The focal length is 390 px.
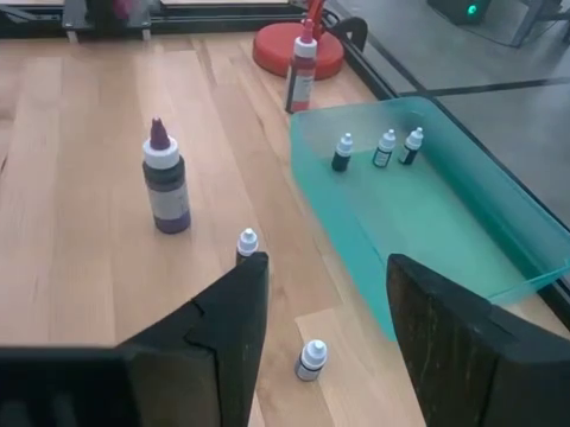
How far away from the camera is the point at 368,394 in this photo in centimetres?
29.5

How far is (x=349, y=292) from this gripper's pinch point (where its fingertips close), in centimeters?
25.4

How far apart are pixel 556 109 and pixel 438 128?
241.4cm

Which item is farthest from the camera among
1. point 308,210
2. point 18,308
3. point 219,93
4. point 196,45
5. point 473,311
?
point 196,45

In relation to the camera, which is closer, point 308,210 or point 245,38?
point 308,210

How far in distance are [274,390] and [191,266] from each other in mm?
131

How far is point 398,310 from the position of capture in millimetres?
96

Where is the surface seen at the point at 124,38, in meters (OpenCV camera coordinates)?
(-0.256, -0.279, 0.617)

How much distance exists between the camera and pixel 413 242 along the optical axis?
1.312ft

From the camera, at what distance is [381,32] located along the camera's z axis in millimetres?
2768

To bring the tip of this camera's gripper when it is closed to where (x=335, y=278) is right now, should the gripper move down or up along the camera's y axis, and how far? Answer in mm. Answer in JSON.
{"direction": "down", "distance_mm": 42}

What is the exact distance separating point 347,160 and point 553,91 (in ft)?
8.861

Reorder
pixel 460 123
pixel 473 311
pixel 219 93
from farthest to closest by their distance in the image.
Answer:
pixel 460 123
pixel 219 93
pixel 473 311

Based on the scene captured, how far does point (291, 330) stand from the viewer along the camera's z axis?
323mm

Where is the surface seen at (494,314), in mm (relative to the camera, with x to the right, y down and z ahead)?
(38, 18, 69)

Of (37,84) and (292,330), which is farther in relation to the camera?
(37,84)

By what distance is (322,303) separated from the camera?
0.343m

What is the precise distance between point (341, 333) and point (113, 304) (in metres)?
0.191

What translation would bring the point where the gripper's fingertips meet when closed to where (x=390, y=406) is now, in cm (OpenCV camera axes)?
(6.7, 12.8, 18.1)

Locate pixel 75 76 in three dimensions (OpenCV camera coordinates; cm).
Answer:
(-28.7, -18.8, 53.2)

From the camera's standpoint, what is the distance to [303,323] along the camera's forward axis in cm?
32.8

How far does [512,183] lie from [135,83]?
19.05 inches

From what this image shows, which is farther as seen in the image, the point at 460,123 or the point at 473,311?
the point at 460,123

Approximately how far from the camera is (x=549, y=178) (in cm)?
184.7

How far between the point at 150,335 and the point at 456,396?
0.055 m

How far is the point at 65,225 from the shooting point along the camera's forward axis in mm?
367

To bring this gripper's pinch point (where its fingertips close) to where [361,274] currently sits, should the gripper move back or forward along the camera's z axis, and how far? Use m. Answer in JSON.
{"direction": "forward", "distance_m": 0.232}
